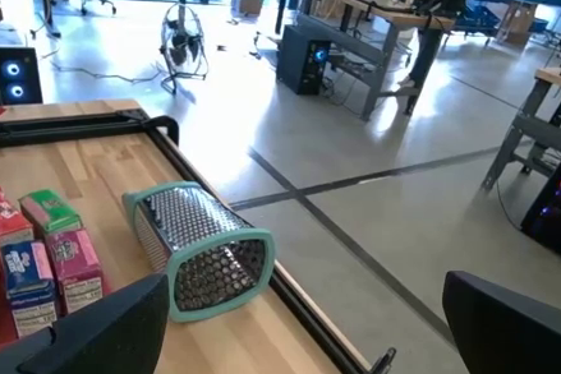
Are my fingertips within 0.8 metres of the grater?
yes

